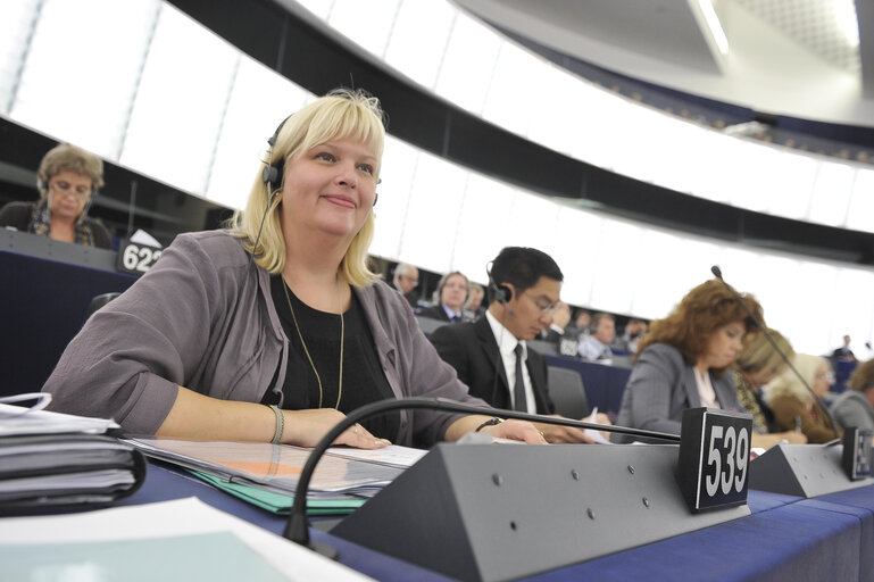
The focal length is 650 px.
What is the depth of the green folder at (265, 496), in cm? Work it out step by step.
Opposite edges: (186, 470), (366, 500)
True size ≈ 15.2 cm
Apparent size = sqrt((366 - 186)^2 + (500 - 470)^2) = 182 px
Distance = focal length * true size / apparent size = 650 * 15.2 / 182 = 54.3 cm
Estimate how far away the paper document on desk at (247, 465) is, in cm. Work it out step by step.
Opposite edges: (129, 439), (380, 488)
True size ≈ 26.2 cm
Apparent size = sqrt((380 - 129)^2 + (488 - 439)^2) = 256 px
Distance = focal length * true size / apparent size = 650 * 26.2 / 256 = 66.5 cm
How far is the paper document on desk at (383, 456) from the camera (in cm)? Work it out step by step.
Opposite edges: (332, 447), (417, 461)
True size ≈ 11.3 cm
Apparent size = sqrt((417 - 332)^2 + (461 - 447)^2) = 86 px
Distance = focal length * true size / apparent size = 650 * 11.3 / 86 = 85.4 cm
